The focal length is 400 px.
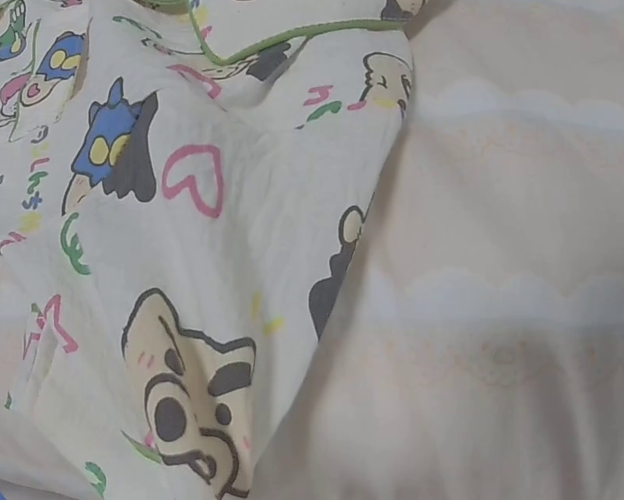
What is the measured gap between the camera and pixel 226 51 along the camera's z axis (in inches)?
6.11

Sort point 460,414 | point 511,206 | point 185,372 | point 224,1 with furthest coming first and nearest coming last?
point 224,1, point 511,206, point 460,414, point 185,372

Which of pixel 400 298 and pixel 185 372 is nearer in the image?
pixel 185 372

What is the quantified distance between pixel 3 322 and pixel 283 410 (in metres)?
0.123

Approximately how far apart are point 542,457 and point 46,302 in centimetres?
16.5

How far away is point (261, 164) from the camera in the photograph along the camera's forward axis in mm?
119

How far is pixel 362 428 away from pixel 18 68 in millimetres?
250

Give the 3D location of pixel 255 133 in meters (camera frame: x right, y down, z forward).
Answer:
(-0.017, -0.037, 0.127)

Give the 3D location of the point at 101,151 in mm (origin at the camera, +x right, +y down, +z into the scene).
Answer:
(-70, -36, 127)

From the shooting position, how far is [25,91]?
17.4 centimetres

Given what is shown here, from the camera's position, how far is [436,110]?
0.154 metres

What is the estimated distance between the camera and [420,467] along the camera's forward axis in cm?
11.1

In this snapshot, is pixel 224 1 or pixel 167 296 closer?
pixel 167 296

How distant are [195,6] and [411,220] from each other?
131 millimetres

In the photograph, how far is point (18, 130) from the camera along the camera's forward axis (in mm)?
163

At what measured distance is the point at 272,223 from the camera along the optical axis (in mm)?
111

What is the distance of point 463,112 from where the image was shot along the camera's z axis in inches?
6.03

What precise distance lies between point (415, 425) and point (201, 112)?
110mm

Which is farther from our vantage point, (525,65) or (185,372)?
(525,65)

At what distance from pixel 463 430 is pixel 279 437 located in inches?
2.18

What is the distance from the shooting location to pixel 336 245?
11.1 cm

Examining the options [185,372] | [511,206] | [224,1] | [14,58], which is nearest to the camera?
[185,372]

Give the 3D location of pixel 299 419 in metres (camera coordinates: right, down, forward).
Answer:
(-0.002, 0.050, 0.114)
